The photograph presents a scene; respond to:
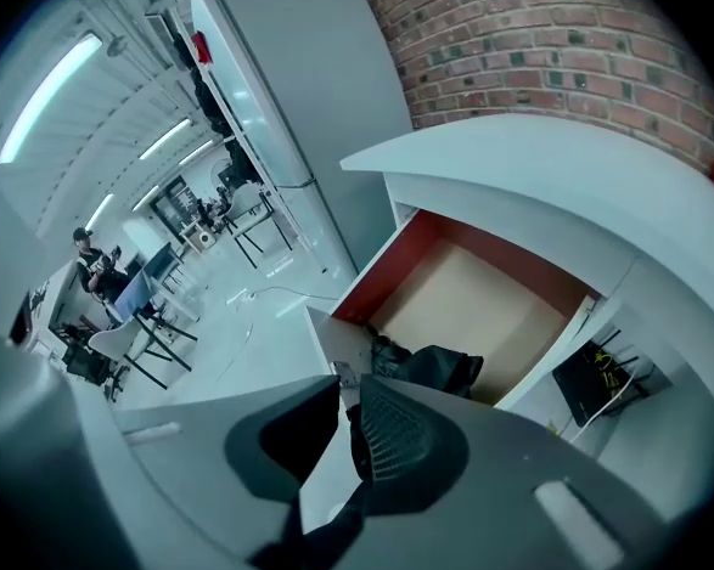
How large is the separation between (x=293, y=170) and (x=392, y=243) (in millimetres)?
406

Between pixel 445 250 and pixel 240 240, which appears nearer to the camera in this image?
pixel 445 250

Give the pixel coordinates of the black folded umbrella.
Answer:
[437, 368]

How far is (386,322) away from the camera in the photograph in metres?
0.385

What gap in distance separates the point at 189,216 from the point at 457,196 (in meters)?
6.254

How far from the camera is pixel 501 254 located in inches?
9.88

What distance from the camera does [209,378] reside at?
3.282ft

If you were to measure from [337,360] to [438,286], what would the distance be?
0.744ft

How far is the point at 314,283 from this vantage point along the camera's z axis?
129.7cm

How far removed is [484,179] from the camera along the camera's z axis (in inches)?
3.70

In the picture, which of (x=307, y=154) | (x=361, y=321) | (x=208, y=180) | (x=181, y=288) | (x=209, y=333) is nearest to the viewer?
(x=361, y=321)

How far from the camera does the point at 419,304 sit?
1.147 ft

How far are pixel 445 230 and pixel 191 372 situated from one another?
73.88 inches

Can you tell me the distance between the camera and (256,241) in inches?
98.09

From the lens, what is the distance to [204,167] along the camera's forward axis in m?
3.496

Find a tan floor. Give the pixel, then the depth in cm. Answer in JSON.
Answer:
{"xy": [499, 299], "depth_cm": 25.2}

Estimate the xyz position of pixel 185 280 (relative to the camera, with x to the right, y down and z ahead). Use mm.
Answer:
(-3405, -100, 2855)

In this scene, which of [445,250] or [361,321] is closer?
[445,250]

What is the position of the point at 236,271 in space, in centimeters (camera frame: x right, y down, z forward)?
(-148.0, -16.6, 201.8)
